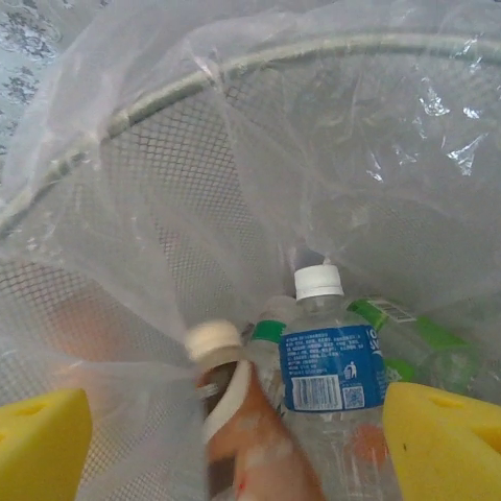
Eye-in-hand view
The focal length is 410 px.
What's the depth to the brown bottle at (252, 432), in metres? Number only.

0.201

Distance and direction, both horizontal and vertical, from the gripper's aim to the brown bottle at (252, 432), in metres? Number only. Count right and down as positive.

0.009, 0.095

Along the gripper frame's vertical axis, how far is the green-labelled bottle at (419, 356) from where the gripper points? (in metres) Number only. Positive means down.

0.098

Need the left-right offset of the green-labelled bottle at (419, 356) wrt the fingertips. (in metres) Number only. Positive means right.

0.118

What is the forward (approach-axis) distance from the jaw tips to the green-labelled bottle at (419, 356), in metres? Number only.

0.134

